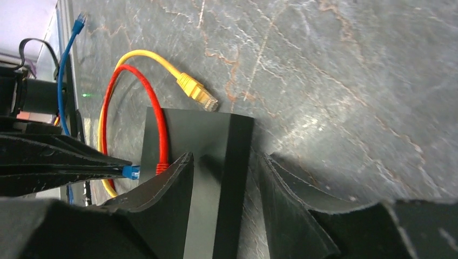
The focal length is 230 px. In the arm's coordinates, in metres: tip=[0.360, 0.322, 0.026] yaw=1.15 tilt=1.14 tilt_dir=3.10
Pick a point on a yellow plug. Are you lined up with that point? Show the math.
Yellow plug: at (193, 88)
Where the gripper would land, going straight down: (226, 157)
Error right in the image ≈ -0.040 m
Error up in the image ≈ 0.055 m
Image right, in the arm's axes = (cos(yaw), sin(yaw)) = (cos(1.15), sin(1.15)) = (0.408, 0.913)
Image up, in the arm's axes = (-sin(yaw), cos(yaw)) = (-0.913, 0.408)
Move = error right × image right + error up × image up = -0.040 × (0.408, 0.913) + 0.055 × (-0.913, 0.408) = (-0.067, -0.014) m
Goal = tip + move = (0.360, 0.322) + (-0.067, -0.014) = (0.293, 0.308) m
Length of the move = √((-0.067)² + (-0.014)²) = 0.068 m
Lined up (within 0.02 m)? 0.068 ≥ 0.02, so no
